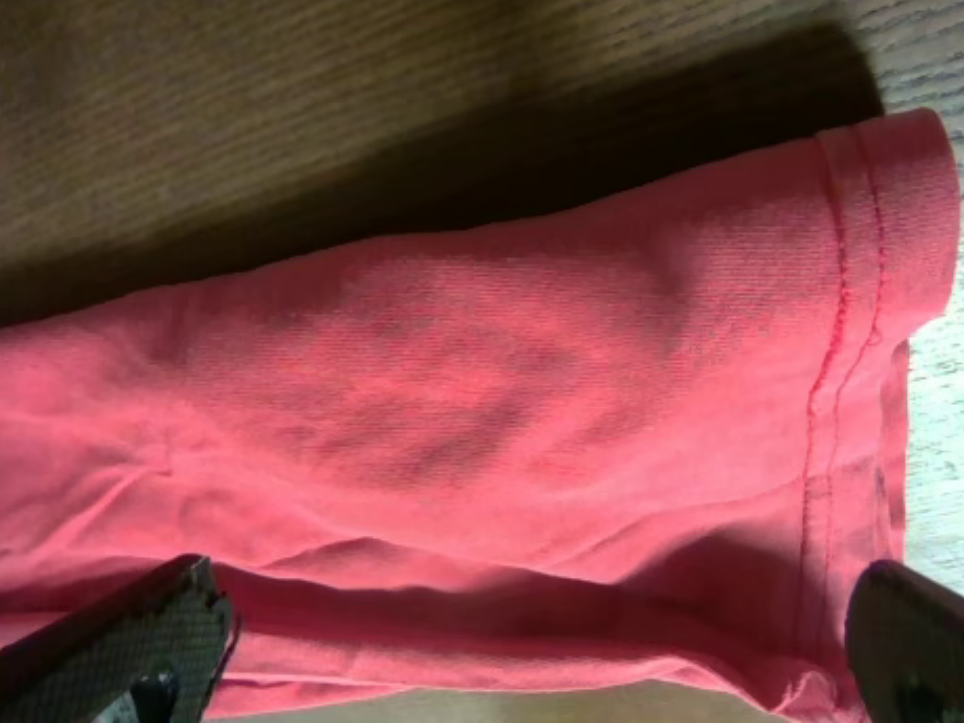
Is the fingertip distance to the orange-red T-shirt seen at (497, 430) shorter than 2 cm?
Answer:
No.
